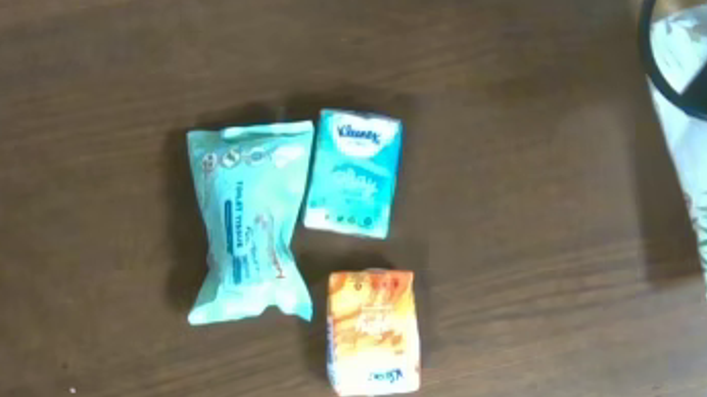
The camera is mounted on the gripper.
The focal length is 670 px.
I'm curious how wide the orange packet is. Answer in a sentence. It's about 55 mm across.
how wide would u say the teal box is
Tell me briefly. 50 mm, roughly.
Give an estimate of the overall length of the teal box. Tell me briefly. around 74 mm
